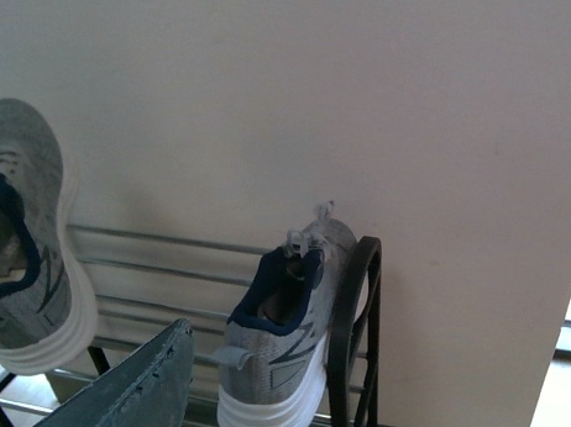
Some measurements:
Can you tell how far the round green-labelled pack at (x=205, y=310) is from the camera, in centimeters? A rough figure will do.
no round green-labelled pack visible
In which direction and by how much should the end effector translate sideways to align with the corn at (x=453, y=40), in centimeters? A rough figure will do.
not found
